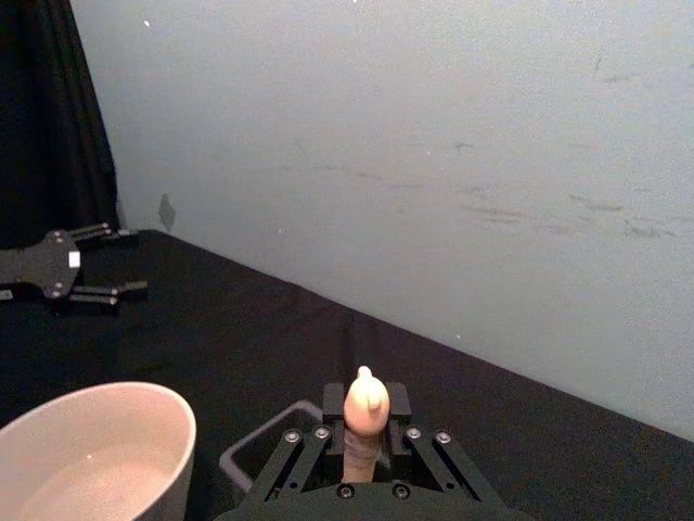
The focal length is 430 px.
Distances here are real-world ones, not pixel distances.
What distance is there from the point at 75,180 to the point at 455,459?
997 mm

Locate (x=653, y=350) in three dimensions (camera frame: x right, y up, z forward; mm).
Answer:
(257, -74, 351)

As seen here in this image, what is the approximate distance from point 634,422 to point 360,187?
35.1 centimetres

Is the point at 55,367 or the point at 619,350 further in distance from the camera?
the point at 55,367

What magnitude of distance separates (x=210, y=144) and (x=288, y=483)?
640 mm

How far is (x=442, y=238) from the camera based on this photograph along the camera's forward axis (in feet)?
1.48

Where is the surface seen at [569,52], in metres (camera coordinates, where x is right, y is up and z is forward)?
(0.174, 0.160, 0.326)

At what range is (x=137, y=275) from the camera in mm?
677

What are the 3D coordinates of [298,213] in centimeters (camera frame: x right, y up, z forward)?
(-6.3, 6.5, 58.7)

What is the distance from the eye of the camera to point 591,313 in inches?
14.77

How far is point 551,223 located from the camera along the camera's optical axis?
374 mm

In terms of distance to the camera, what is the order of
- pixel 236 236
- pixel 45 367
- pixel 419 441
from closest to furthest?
pixel 419 441 < pixel 45 367 < pixel 236 236

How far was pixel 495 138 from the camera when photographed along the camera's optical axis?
1.257ft

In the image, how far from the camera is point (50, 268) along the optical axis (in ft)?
1.18

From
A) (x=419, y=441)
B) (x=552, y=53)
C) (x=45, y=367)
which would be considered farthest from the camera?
(x=45, y=367)

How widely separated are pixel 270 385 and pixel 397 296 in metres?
0.18

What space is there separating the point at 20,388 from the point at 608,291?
1.831ft

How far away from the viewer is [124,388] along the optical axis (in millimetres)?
310

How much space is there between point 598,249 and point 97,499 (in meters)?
0.42

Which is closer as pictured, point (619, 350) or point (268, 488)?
point (268, 488)

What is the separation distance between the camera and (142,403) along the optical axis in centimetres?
30.9

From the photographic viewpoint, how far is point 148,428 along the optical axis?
1.018 feet

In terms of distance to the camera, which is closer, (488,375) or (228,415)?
(228,415)
